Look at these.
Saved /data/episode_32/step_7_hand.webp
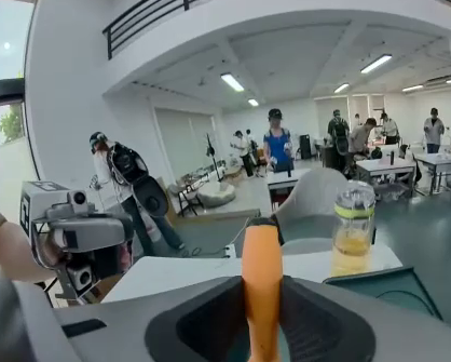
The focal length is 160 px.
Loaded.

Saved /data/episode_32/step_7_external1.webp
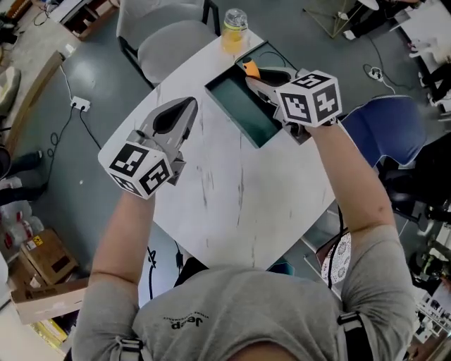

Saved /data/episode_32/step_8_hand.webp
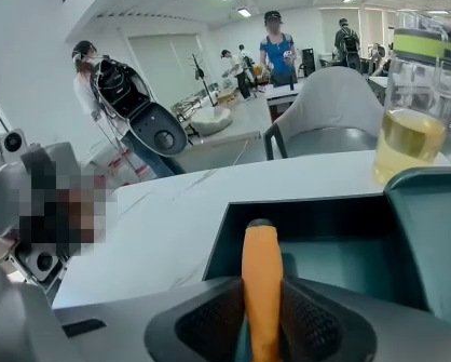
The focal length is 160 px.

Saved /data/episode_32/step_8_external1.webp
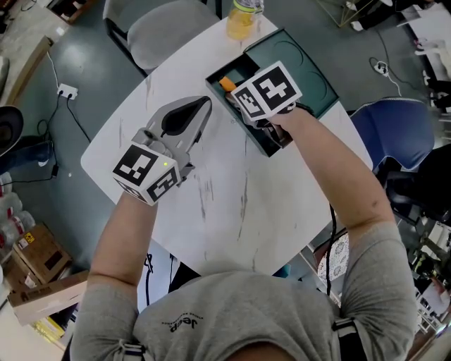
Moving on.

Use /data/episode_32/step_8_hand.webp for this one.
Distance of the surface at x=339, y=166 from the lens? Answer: 18 centimeters
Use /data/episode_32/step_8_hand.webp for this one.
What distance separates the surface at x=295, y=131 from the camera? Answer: 70 centimeters
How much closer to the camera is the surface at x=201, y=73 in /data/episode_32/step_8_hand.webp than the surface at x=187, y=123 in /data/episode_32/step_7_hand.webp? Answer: 69 centimeters
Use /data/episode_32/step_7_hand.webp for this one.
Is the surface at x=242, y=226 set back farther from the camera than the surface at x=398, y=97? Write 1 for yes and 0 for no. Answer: 0
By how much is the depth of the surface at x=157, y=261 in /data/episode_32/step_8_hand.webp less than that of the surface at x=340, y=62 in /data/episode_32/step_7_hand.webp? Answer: 247 centimeters
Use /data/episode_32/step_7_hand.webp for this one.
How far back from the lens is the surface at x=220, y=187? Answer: 413 centimeters
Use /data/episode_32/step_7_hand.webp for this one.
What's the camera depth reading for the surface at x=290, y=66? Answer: 310 centimeters
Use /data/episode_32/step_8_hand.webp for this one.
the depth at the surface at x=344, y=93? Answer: 54 centimeters
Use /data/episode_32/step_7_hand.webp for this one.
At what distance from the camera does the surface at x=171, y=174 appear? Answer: 370 centimeters
